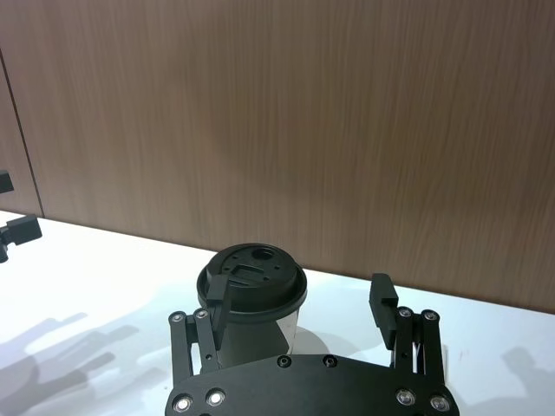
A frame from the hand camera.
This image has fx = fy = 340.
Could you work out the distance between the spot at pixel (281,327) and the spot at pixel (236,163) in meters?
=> About 0.25 metres.
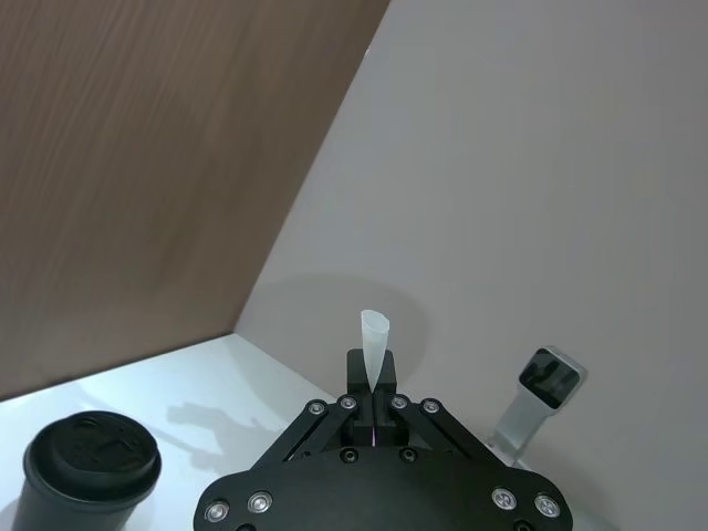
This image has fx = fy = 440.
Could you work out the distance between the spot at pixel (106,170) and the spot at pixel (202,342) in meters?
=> About 0.44 metres.
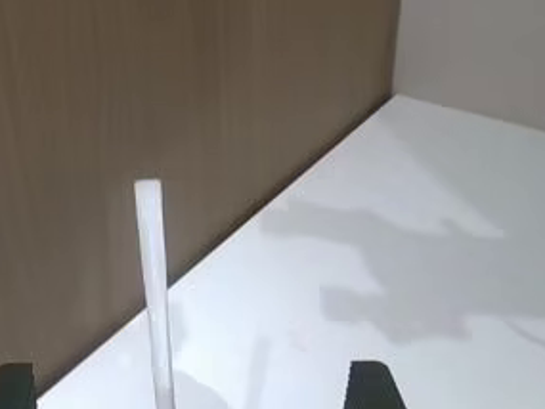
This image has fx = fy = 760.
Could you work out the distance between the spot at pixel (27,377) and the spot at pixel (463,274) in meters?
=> About 0.41 metres.
